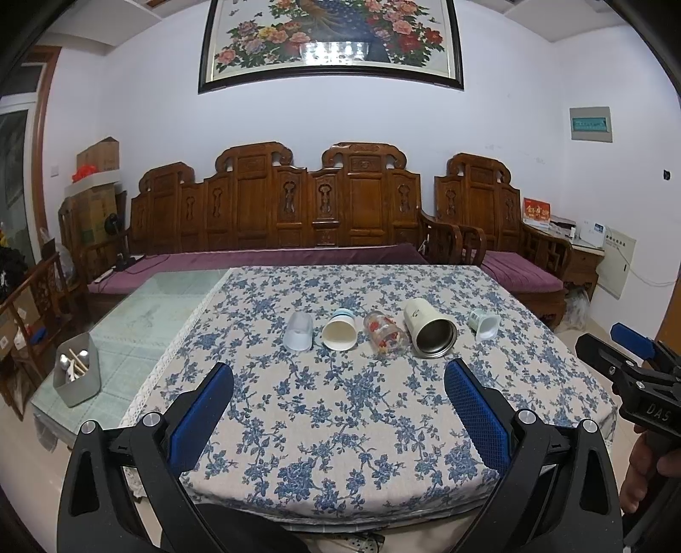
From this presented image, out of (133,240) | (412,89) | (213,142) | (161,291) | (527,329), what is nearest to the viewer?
(527,329)

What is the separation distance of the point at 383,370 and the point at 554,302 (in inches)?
51.13

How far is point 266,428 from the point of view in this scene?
1.156ft

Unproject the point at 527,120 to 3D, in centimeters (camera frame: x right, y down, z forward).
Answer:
(145.4, -131.4, 130.9)

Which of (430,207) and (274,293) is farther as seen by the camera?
(430,207)

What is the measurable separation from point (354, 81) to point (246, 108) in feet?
2.38

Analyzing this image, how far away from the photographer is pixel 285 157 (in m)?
1.47

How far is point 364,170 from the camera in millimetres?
1505

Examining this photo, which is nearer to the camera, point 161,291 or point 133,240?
point 161,291

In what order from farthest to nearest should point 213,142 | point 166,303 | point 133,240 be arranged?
point 133,240, point 213,142, point 166,303

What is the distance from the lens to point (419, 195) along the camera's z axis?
60.63 inches

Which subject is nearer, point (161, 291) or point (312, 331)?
point (312, 331)

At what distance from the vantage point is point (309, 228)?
1575 millimetres

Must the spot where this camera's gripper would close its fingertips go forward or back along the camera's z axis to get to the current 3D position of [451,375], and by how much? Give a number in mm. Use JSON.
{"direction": "back", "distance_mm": 24}

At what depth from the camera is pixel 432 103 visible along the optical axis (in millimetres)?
1342

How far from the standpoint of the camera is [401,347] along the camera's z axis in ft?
1.76

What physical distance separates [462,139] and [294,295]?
157.6 cm

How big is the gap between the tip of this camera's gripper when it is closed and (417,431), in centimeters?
30.9

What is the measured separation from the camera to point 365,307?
0.69 m

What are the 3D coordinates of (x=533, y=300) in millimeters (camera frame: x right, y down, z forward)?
(1019, 61, 1104)

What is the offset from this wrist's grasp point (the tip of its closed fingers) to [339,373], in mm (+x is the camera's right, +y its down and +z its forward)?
(-2, 122, 340)

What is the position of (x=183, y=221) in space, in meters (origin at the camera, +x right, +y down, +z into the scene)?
(-1.098, -0.473, 1.550)

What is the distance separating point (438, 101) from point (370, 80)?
476 mm

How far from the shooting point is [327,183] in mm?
1522

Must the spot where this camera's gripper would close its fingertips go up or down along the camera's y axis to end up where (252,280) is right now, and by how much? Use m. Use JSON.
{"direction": "up", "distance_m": 0.063}

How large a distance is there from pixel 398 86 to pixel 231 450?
1933mm

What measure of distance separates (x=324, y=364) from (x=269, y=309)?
0.26 metres
